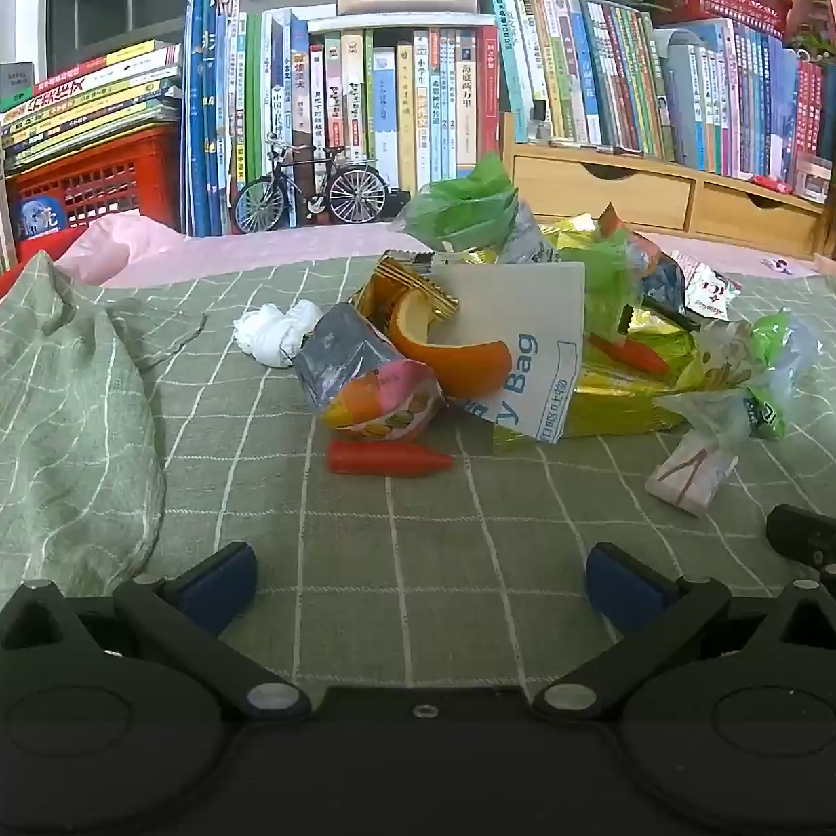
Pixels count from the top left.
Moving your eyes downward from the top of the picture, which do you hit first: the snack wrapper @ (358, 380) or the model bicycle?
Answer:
the model bicycle
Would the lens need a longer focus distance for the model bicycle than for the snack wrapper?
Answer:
yes
